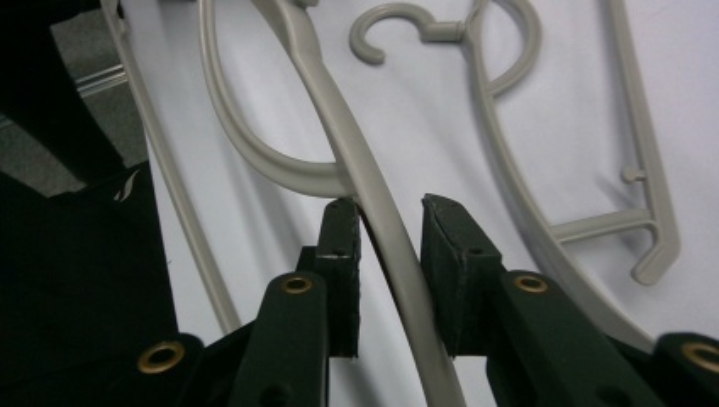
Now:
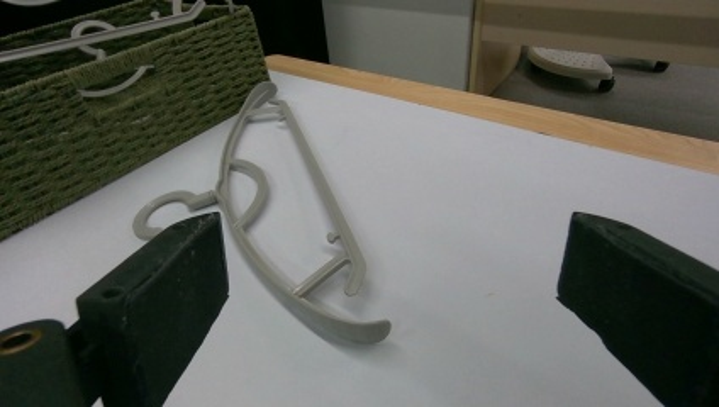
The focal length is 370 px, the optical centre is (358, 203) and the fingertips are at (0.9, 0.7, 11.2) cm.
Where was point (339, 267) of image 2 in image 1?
[631, 228]
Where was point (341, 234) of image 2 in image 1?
[650, 177]
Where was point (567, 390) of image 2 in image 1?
out of view
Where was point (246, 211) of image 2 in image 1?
[502, 75]
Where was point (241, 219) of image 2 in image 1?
[494, 85]
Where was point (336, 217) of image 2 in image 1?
[644, 145]
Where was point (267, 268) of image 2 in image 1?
[516, 172]
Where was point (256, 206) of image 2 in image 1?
[519, 73]
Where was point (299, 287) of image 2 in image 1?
[557, 229]
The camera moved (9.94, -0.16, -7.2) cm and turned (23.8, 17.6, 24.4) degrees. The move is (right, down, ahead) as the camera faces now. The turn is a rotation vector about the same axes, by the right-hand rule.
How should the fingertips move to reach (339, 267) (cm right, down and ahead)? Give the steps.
Match in image 1: (631, 228)
Lens distortion: small
Corrected for the turn = (631, 228) rotated by (-23.8, -17.6, -24.4) degrees = (513, 288)
Parallax in x = 513 - 339 = 174 px
Pixels from centre = 513 - 358 = 155 px
Depth = (focal length · move right - pixels from centre · move ahead) / parallax = (370 · 9.94 - 155 · (-7.2)) / 174 = (3677.8 - (-1116)) / 174 = 4793.8 / 174 = 27.6 cm
Right of the camera = (x - centre x) · depth / focal length = (339 - 358) · 27.6 / 370 = -1.4 cm
Down from the camera = (y - centre y) · depth / focal length = (267 - 203) · 27.6 / 370 = 4.8 cm
From the fingertips = (right, down, depth) - fingertips = (-1.4, 4.8, 27.6) - (0.9, 0.7, 11.2) = (-2.3, 4.1, 16.4) cm
Between the fingers? no
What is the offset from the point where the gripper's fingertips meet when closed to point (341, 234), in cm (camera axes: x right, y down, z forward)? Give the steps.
Match in image 1: (650, 177)
Lens distortion: small
Corrected for the turn = (650, 177) rotated by (-23.8, -17.6, -24.4) degrees = (499, 243)
Parallax in x = 499 - 341 = 158 px
Pixels from centre = 499 - 358 = 141 px
Depth = (focal length · move right - pixels from centre · move ahead) / parallax = (370 · 9.94 - 141 · (-7.2)) / 158 = (3677.8 - (-1015.2)) / 158 = 4693 / 158 = 29.7 cm
Right of the camera = (x - centre x) · depth / focal length = (341 - 358) · 29.7 / 370 = -1.4 cm
Down from the camera = (y - centre y) · depth / focal length = (234 - 203) · 29.7 / 370 = 2.5 cm
From the fingertips = (right, down, depth) - fingertips = (-1.4, 2.5, 29.7) - (0.9, 0.7, 11.2) = (-2.3, 1.8, 18.5) cm
Between the fingers? no
